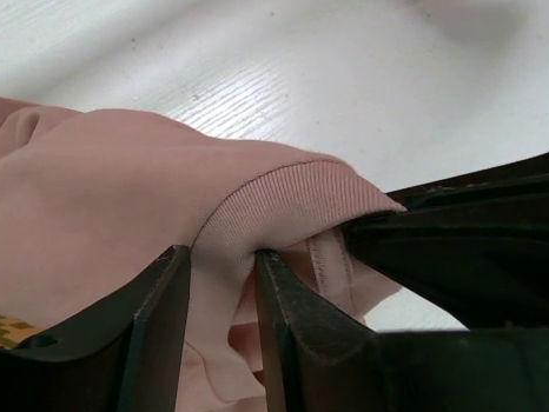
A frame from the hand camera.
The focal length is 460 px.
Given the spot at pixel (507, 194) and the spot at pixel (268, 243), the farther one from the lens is the spot at pixel (268, 243).
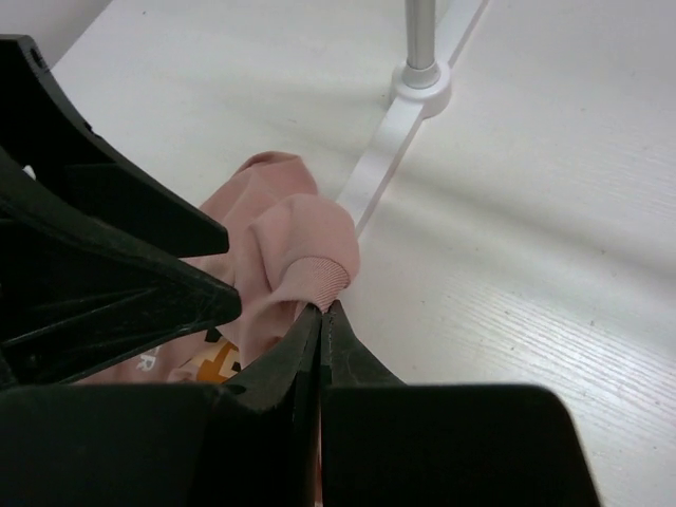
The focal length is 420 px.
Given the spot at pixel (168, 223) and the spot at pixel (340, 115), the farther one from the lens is the spot at pixel (340, 115).
